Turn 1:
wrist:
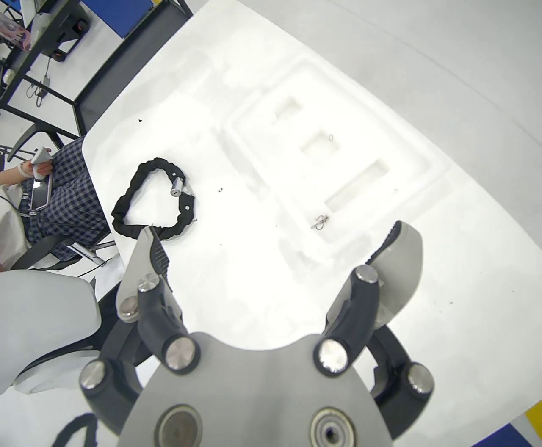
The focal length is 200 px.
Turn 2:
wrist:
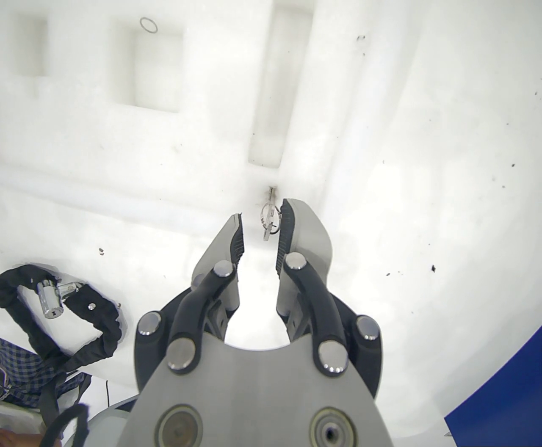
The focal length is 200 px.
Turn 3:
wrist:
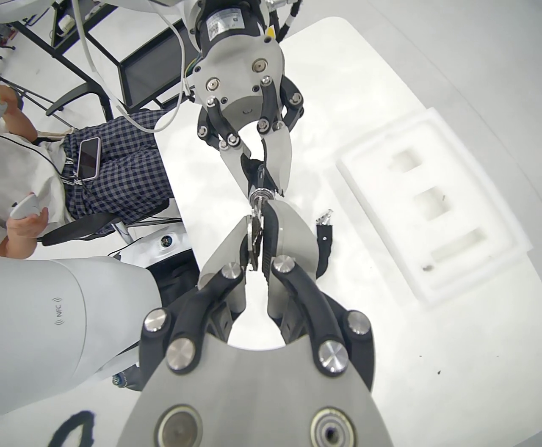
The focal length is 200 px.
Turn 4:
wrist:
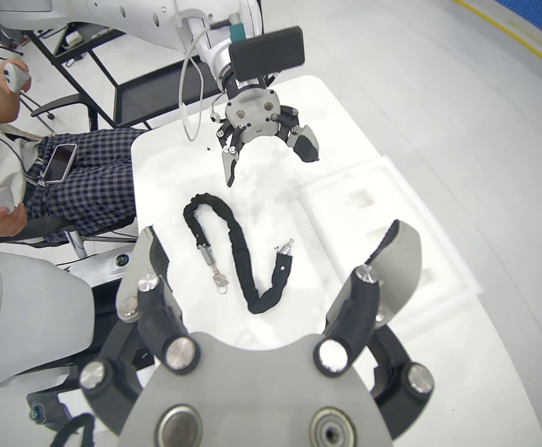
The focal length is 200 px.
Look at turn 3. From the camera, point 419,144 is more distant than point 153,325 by 30.6 cm.
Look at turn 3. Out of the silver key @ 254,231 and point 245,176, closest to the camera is the silver key @ 254,231.
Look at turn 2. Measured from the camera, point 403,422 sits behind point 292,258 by 20.1 cm.
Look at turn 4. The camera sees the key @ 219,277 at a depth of 41.1 cm.
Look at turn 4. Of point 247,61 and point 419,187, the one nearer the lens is point 247,61.
